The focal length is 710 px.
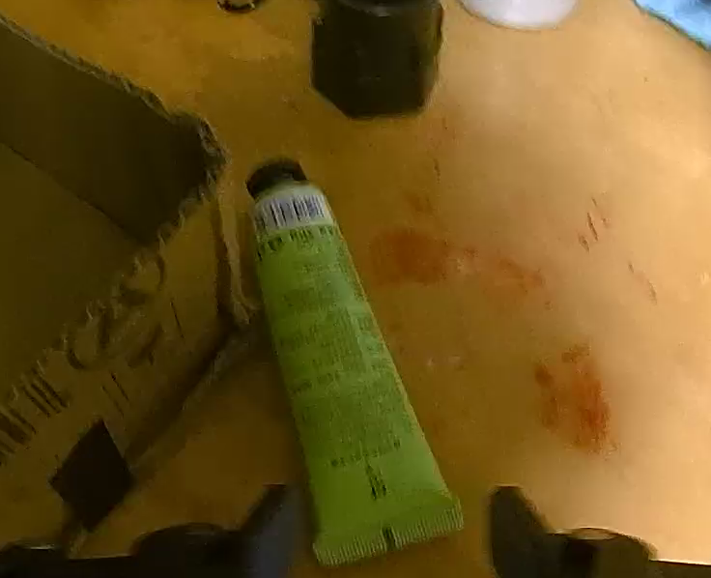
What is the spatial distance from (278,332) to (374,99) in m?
0.087

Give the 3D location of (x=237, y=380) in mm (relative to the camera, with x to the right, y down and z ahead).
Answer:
(-31, 23, 187)

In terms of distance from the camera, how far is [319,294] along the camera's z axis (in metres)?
0.180

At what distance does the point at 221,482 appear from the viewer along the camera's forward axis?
0.174 meters

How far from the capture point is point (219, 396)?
18.4 cm

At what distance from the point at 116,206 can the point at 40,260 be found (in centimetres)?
3.1

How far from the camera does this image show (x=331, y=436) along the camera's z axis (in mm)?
163

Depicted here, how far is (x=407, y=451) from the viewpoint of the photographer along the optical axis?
0.162m

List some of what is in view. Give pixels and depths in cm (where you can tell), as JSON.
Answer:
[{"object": "green tube", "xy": [340, 361], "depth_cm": 17.1}, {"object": "open cardboard box", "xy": [16, 42]}, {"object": "black cup", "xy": [379, 37], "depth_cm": 20.3}]

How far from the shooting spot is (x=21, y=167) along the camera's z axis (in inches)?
8.63

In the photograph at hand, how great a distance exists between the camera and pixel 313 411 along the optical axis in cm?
16.7

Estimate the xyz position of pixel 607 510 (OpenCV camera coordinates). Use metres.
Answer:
(0.063, 0.056, 0.171)

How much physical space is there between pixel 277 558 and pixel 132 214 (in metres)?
0.118

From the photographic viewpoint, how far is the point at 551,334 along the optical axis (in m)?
0.195
